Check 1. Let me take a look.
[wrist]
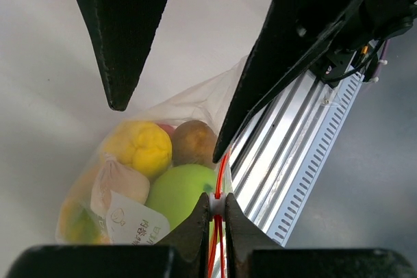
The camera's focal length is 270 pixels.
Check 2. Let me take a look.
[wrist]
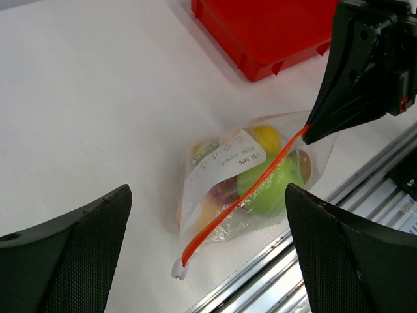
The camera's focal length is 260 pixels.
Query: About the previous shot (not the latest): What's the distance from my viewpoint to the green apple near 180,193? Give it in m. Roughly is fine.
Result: About 0.22m
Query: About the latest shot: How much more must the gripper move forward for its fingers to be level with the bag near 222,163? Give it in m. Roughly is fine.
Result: About 0.10m
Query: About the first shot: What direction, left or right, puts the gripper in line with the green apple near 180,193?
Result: Left
